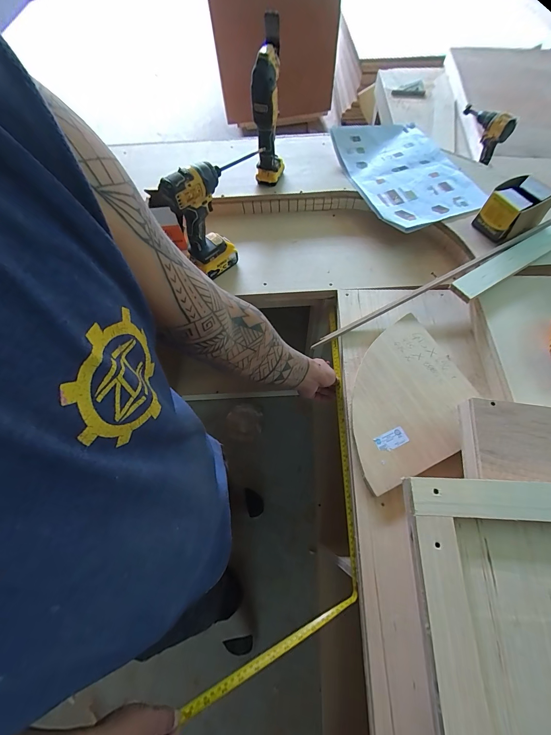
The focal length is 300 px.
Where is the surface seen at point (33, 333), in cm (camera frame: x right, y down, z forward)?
(-11.9, -1.7, 14.8)

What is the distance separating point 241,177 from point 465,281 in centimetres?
67.7

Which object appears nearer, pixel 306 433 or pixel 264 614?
pixel 264 614

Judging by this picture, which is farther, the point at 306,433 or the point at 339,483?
the point at 306,433

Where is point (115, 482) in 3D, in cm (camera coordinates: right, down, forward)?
(-11.0, 7.9, 20.7)

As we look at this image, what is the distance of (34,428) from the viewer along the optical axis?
154mm

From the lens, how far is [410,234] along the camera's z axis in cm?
81.7

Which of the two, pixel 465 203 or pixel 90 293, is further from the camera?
pixel 465 203

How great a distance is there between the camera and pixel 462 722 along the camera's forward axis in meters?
0.333

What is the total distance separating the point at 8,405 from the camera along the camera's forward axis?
14.2cm

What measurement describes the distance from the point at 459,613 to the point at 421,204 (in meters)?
0.882

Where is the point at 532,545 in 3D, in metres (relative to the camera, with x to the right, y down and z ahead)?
(0.347, 0.241, 0.409)

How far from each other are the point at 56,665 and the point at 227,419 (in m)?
1.178

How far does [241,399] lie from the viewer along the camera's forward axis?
1409 millimetres

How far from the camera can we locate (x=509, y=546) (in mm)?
409

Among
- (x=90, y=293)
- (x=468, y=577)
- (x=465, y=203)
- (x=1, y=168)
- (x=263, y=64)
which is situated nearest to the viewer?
(x=1, y=168)

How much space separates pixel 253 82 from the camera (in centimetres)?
67.7

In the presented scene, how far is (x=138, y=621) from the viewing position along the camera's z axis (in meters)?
0.266

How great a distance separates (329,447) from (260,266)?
2.679 ft

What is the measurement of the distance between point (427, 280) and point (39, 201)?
2.540 feet

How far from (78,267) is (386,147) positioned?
107.2cm

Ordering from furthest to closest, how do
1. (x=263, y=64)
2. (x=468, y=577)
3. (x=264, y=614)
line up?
(x=264, y=614)
(x=263, y=64)
(x=468, y=577)

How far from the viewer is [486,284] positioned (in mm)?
667
